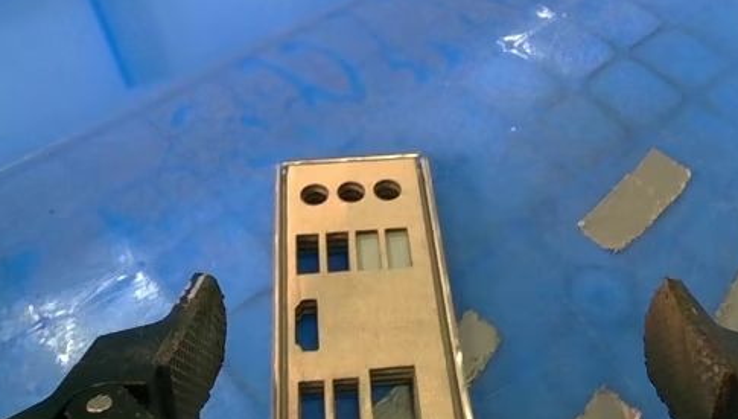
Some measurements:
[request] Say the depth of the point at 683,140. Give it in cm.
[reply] 20.8 cm.
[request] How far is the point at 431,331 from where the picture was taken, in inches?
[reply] 6.2 in.
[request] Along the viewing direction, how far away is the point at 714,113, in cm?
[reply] 21.6 cm.
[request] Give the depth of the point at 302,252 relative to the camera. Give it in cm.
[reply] 17.9 cm.
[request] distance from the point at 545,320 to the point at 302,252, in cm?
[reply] 6.7 cm.
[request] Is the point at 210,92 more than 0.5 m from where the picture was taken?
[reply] No.
